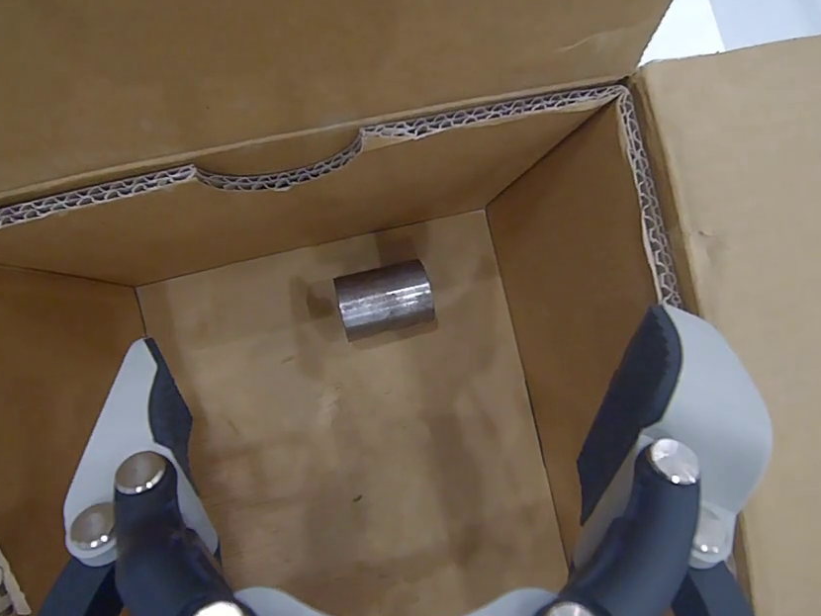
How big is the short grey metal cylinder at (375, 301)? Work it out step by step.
Real size ≈ 5.2 cm
Endpoints: (337, 310), (431, 290)
Size in pixels = sqrt((431 - 337)^2 + (310 - 290)^2) = 96 px
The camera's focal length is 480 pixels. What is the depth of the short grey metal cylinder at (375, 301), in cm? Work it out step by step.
Depth = focal length * real size / size in pixels = 480 * 5.2 / 96 = 26.0 cm
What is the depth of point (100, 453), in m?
0.09
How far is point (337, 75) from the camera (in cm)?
12.2
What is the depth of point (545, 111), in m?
0.15
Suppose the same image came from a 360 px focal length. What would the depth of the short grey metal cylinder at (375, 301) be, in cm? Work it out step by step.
Depth = focal length * real size / size in pixels = 360 * 5.2 / 96 = 19.5 cm
